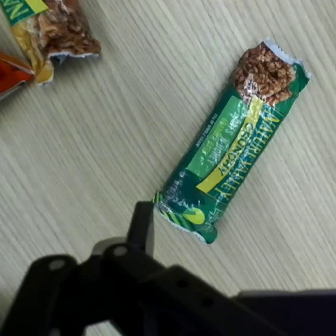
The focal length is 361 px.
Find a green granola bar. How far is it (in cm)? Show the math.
Location: (233, 142)
Endpoints: (179, 227), (283, 51)
Apparent size = √((283 − 179)² + (227 − 51)²) = 204 px
Real size ≈ 12.5 cm
Depth = focal length × real size ÷ apparent size = 361 × 12.5 ÷ 204 = 22.1 cm
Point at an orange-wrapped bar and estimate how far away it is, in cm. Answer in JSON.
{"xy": [56, 30], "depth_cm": 20.6}
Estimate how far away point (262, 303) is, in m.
0.094
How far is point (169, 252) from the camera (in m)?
0.256
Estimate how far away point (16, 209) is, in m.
0.245
